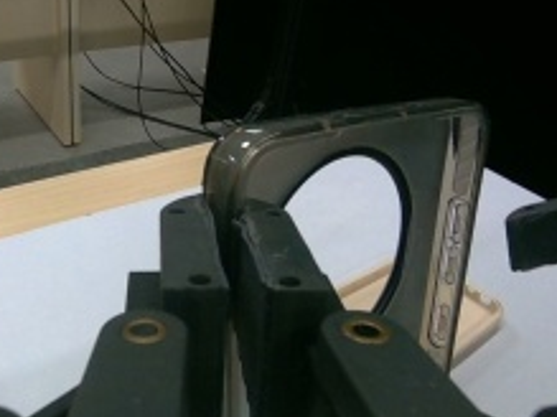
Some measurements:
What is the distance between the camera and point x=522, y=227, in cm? 22.7 cm
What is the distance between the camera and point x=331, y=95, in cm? 152.0 cm
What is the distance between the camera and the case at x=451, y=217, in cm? 14.2 cm
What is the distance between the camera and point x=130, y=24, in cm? 168.3 cm
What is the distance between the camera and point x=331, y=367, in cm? 6.6 cm
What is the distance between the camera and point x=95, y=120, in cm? 198.0 cm
